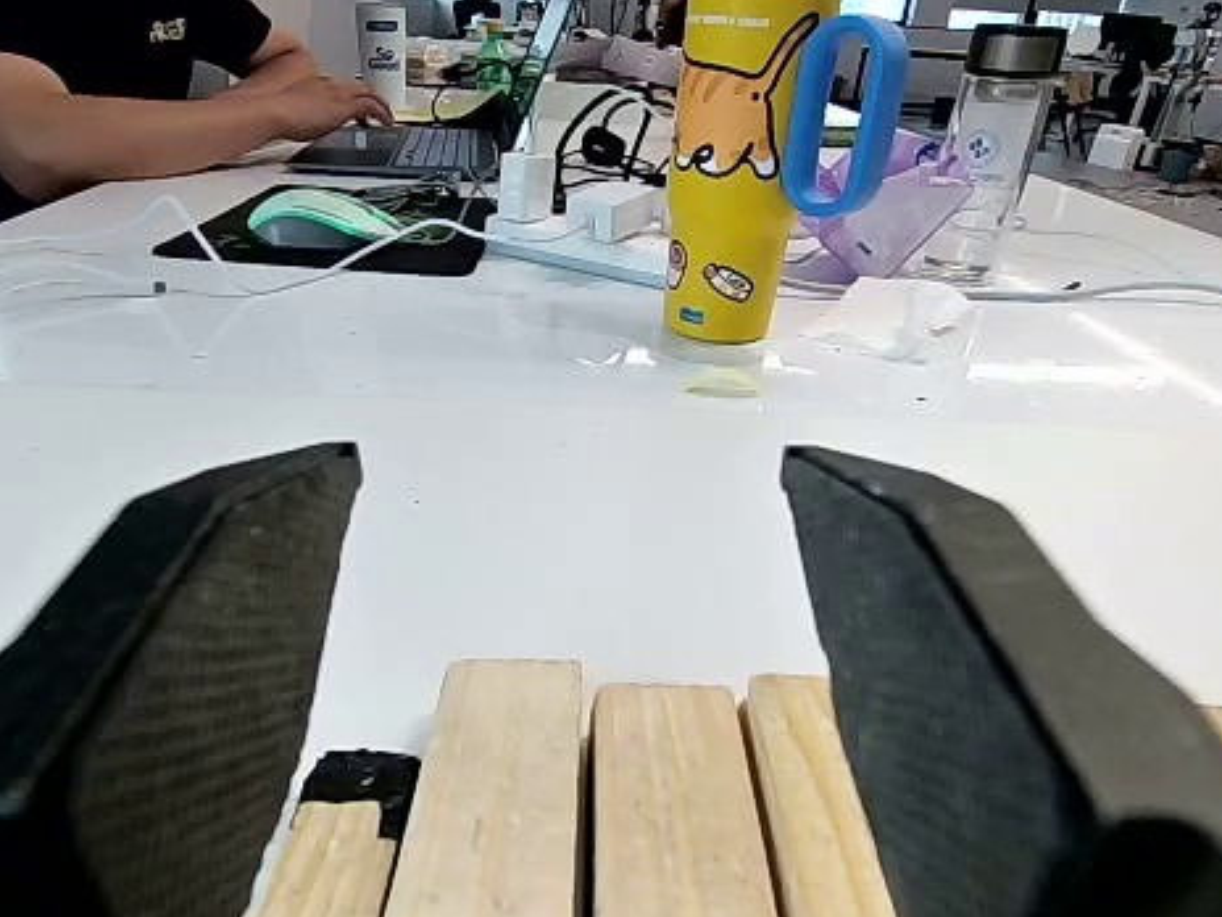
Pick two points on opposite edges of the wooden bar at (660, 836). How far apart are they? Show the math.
True span: about 3.3 cm
Endpoints: (596, 836), (759, 836)
Apparent span = 759 - 596 = 163 px
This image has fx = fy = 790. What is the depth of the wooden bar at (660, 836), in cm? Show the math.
Distance = focal length * true span / apparent span = 790 * 3.3 / 163 = 16.0 cm
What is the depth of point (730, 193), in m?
0.450
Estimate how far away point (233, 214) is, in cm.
69.6
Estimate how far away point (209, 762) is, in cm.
6.5
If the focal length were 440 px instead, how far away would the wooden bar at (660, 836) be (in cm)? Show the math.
Distance = focal length * true span / apparent span = 440 * 3.3 / 163 = 8.9 cm
